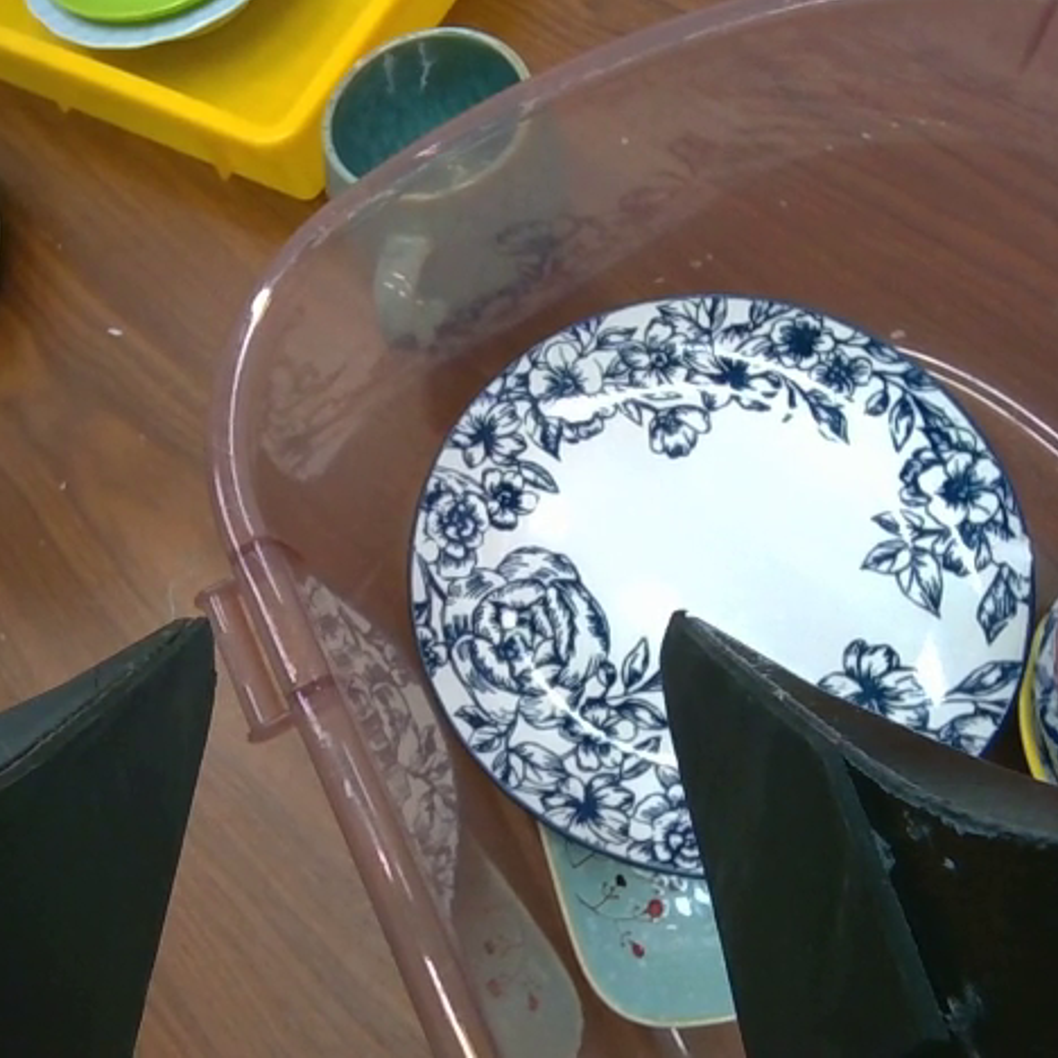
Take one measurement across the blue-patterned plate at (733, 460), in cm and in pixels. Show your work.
Actual size ≈ 21.4 cm
Edges: (435, 688), (986, 446)
Apparent size = √((986 − 435)² + (688 − 446)²) = 602 px
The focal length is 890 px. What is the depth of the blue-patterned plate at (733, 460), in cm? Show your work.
Depth = focal length × actual size / apparent size = 890 × 21.4 / 602 = 31.6 cm
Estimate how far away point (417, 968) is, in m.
0.200
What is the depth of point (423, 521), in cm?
34.5
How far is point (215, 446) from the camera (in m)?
0.249
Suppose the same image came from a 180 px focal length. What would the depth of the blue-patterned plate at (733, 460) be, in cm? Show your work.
Depth = focal length × actual size / apparent size = 180 × 21.4 / 602 = 6.4 cm
